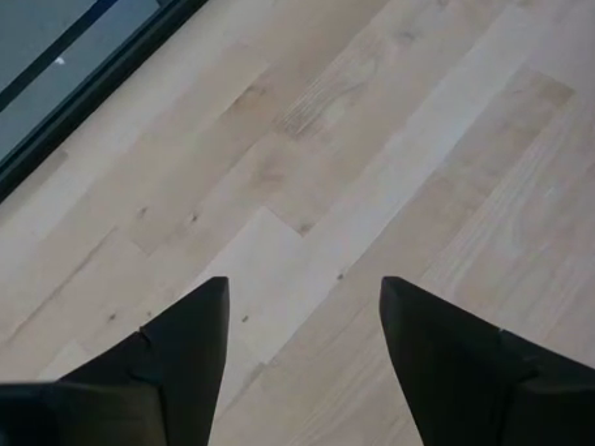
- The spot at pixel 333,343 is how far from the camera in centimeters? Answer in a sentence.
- Looking through the camera, the spot at pixel 333,343 is about 33.2 centimetres away.
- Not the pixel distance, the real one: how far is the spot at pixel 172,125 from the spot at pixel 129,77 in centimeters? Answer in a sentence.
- Measured in 3D, the distance from the spot at pixel 172,125 to the spot at pixel 129,77 is 8.1 centimetres.
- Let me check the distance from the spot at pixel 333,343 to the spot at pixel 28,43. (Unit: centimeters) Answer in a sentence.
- The spot at pixel 333,343 and the spot at pixel 28,43 sit about 183.3 centimetres from each other.
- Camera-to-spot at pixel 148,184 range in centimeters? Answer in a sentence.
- The picture puts the spot at pixel 148,184 at a depth of 38.9 centimetres.
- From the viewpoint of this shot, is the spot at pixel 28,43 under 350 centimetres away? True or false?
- True.
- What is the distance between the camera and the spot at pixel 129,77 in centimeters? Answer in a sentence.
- From the lens, the spot at pixel 129,77 is about 42.8 centimetres away.
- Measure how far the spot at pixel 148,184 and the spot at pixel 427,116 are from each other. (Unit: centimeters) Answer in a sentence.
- distance from the spot at pixel 148,184 to the spot at pixel 427,116 is roughly 26.3 centimetres
